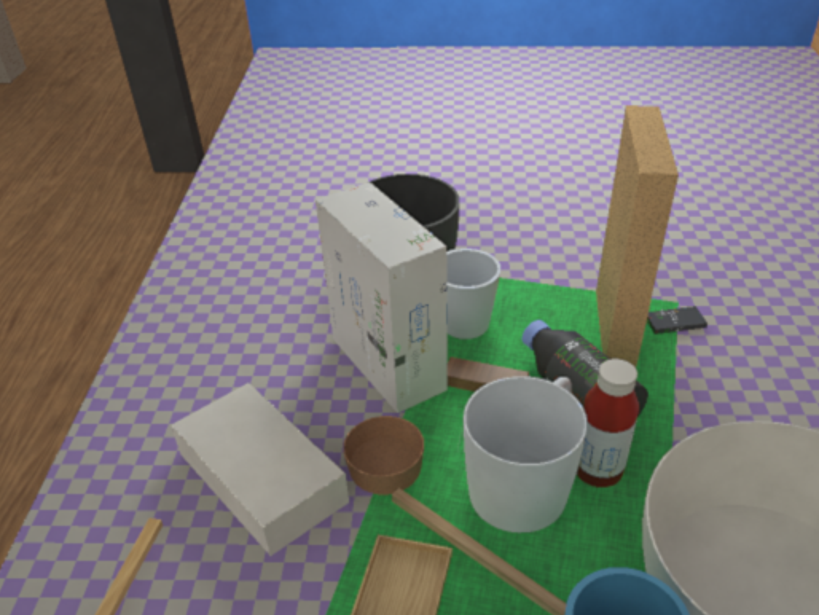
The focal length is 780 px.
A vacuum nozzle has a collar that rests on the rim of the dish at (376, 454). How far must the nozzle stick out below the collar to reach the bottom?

25 millimeters

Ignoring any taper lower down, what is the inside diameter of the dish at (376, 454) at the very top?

70 millimeters

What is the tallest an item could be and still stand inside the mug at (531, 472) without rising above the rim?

92 millimeters

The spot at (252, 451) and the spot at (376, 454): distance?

115 millimeters

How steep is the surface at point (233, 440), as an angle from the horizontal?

0°

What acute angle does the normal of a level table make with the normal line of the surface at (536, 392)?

89°

